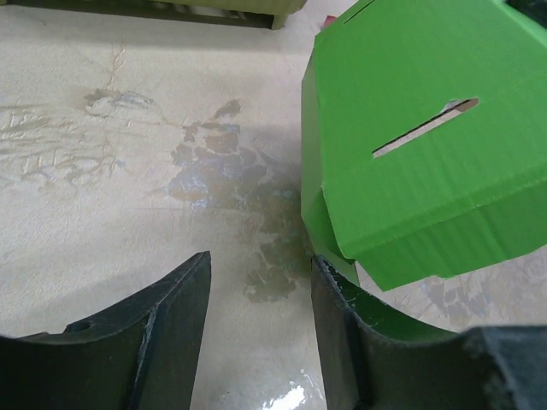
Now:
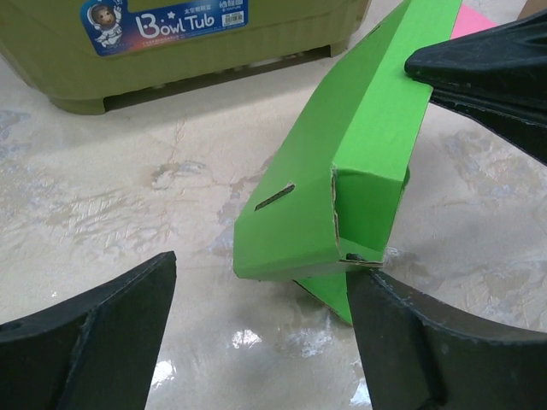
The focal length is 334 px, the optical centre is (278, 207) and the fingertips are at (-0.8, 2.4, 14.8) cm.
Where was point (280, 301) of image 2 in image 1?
[245, 247]
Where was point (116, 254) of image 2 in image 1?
[41, 183]
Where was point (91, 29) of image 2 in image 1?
out of view
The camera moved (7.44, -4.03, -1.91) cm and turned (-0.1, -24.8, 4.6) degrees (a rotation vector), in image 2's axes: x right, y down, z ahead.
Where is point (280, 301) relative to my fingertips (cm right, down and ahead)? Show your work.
In image 1: (245, 247)
Lens distortion: small
Without the rotation = (245, 247) rotated by (0.1, 24.8, -4.6) degrees = (397, 245)
Parallax in x = 397 - 280 = 117 px
Pixels from centre = 397 - 278 = 119 px
Depth = (focal length · move right - pixels from centre · move ahead) / parallax = (334 · 7.44 - 119 · (-1.91)) / 117 = (2484.96 - (-227.29)) / 117 = 2712.25 / 117 = 23.2 cm
Right of the camera = (x - centre x) · depth / focal length = (280 - 278) · 23.2 / 334 = 0.1 cm
Down from the camera = (y - centre y) · depth / focal length = (301 - 207) · 23.2 / 334 = 6.5 cm
From the fingertips = (right, down, depth) - fingertips = (0.1, 6.5, 23.2) - (-0.8, 2.4, 14.8) = (0.9, 4.1, 8.4) cm
Would the fingertips close on that exact spot? no
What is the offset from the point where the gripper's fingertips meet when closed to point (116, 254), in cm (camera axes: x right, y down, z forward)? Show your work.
In image 1: (41, 183)
Lens distortion: small
Without the rotation = (41, 183) rotated by (0.1, 24.8, -4.6) degrees = (215, 197)
Parallax in x = 215 - 116 = 99 px
Pixels from centre = 215 - 278 = -63 px
Depth = (focal length · move right - pixels from centre · move ahead) / parallax = (334 · 7.44 - (-63) · (-1.91)) / 99 = (2484.96 - 120.33) / 99 = 2364.63 / 99 = 23.9 cm
Right of the camera ≈ -11.7 cm
Down from the camera ≈ 3.3 cm
From the fingertips = (right, down, depth) - fingertips = (-11.7, 3.3, 23.9) - (-0.8, 2.4, 14.8) = (-10.9, 0.9, 9.1) cm
Would the fingertips close on that exact spot? no
